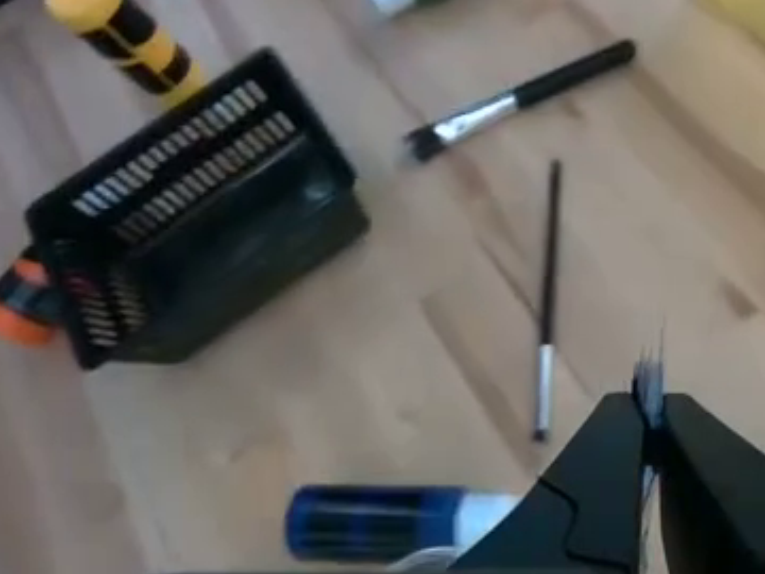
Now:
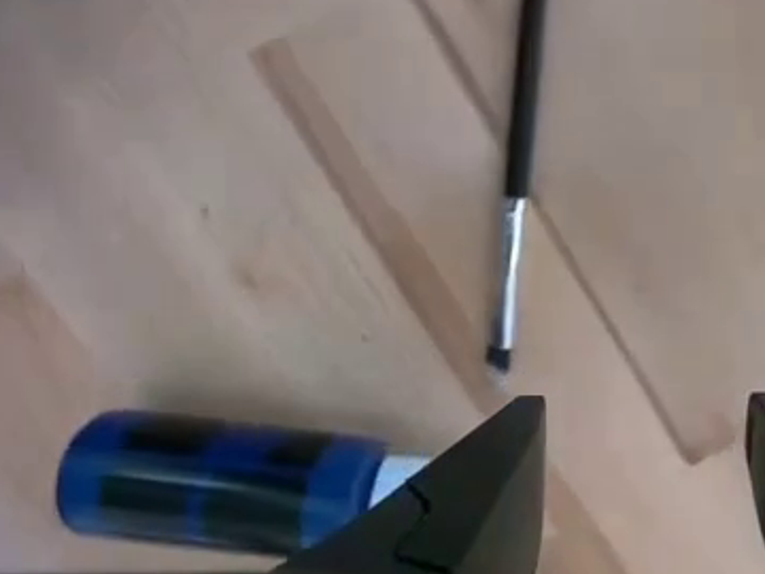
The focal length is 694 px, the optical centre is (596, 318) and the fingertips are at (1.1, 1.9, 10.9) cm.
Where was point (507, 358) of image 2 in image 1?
[542, 435]
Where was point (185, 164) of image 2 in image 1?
[379, 359]
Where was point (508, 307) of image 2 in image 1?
[543, 406]
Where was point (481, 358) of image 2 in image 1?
[527, 439]
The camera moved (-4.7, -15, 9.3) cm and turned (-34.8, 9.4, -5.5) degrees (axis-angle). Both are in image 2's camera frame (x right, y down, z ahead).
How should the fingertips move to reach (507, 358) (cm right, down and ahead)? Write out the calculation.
In image 1: (542, 435)
Lens distortion: small
Corrected for the turn = (542, 435) rotated by (34.8, -9.4, 5.5) degrees = (421, -26)
Shift in y = -26 − 358 = -384 px
Pixels from centre = -26 − 318 = -344 px
Depth = (focal length × move down − pixels from centre × move ahead) / shift = (694 × (-15) − (-344) × 9.3) / (-384) = (-10410 − (-3199.2)) / (-384) = -7210.8 / (-384) = 18.8 cm
Right of the camera = (x − centre x) × depth / focal length = (507 − 596) × 18.8 / 694 = -2.4 cm
Down from the camera = (y − centre y) × depth / focal length = (358 − 318) × 18.8 / 694 = 1.1 cm
From the fingertips = (right, down, depth) − fingertips = (-2.4, 1.1, 18.8) − (1.1, 1.9, 10.9) = (-3.5, -0.8, 7.9) cm
Would closing now pinch that exact spot? no
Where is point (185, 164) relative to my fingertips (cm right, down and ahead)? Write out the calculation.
In image 1: (379, 359)
Lens distortion: small
Corrected for the turn = (379, 359) rotated by (34.8, -9.4, 5.5) degrees = (207, -159)
Shift in y = -159 − 164 = -323 px
Pixels from centre = -159 − 318 = -477 px
Depth = (focal length × move down − pixels from centre × move ahead) / shift = (694 × (-15) − (-477) × 9.3) / (-323) = (-10410 − (-4436.1)) / (-323) = -5973.9 / (-323) = 18.5 cm
Right of the camera = (x − centre x) × depth / focal length = (185 − 596) × 18.5 / 694 = -11.0 cm
Down from the camera = (y − centre y) × depth / focal length = (164 − 318) × 18.5 / 694 = -4.1 cm
From the fingertips = (right, down, depth) − fingertips = (-11.0, -4.1, 18.5) − (1.1, 1.9, 10.9) = (-12.1, -6.0, 7.6) cm
Would closing now pinch that exact spot? no
